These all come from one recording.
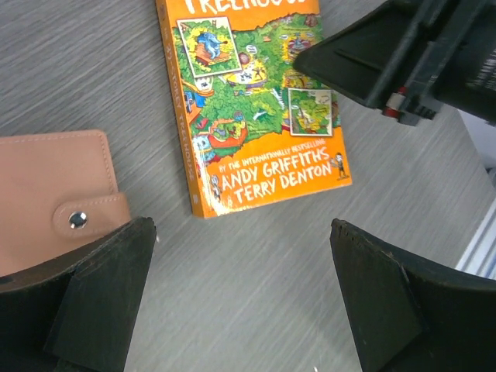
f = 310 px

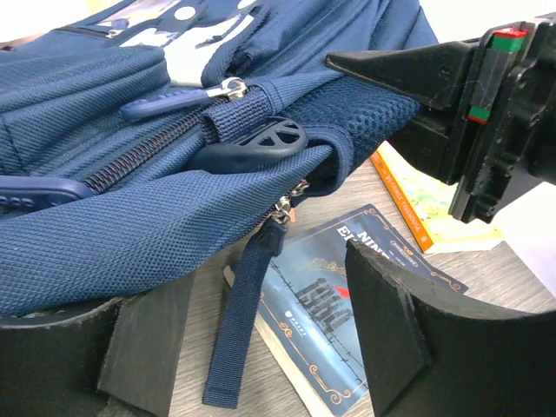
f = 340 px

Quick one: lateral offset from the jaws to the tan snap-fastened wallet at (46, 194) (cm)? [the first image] left 11.0
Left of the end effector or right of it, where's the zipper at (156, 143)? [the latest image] left
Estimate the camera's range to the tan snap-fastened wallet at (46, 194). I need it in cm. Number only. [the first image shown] 16.9
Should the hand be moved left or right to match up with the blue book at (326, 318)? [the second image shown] right
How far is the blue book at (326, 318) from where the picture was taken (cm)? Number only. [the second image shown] 29.4
